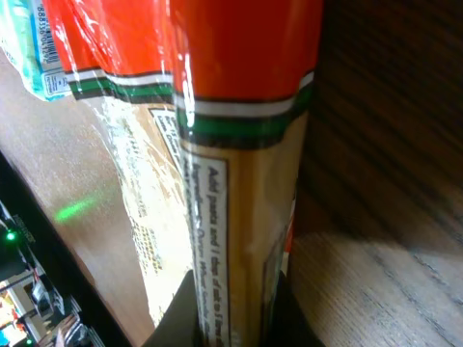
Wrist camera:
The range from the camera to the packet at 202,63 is 4 cm.
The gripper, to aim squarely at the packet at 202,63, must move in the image up.
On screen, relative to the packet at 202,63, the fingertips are lower.
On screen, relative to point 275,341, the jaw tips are higher.
